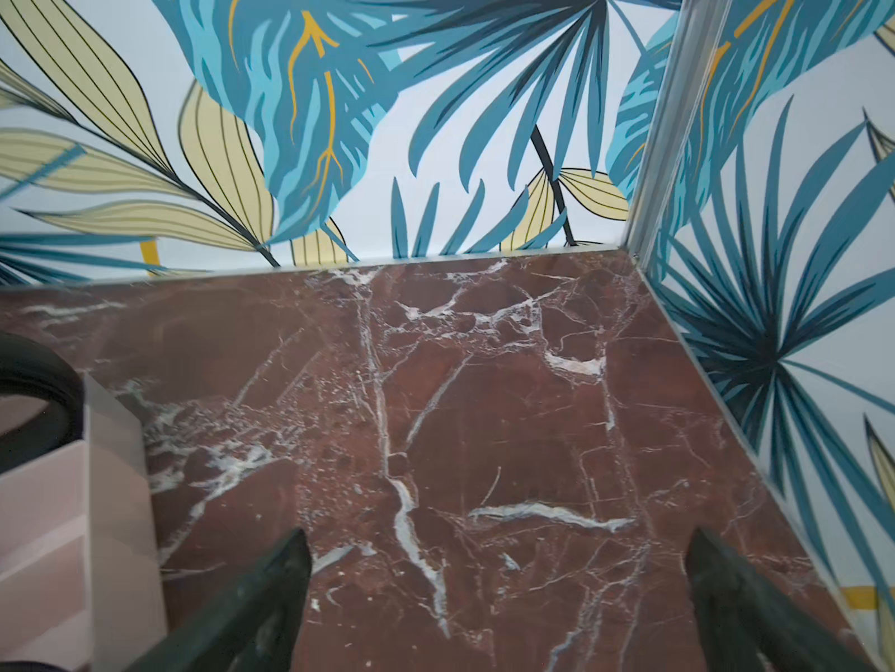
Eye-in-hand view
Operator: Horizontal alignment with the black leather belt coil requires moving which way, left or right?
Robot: Left.
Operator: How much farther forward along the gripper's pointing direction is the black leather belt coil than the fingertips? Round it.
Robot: 0.15 meters.
